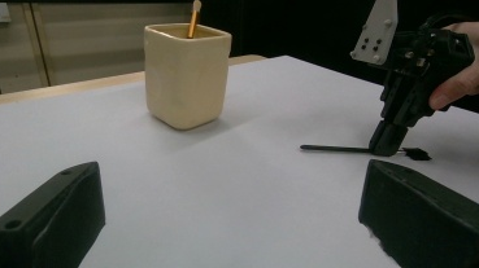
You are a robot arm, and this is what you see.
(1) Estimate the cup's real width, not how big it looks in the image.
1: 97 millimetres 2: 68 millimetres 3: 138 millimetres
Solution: 1: 97 millimetres
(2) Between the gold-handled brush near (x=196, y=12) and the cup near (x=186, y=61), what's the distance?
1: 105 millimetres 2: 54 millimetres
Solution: 1: 105 millimetres
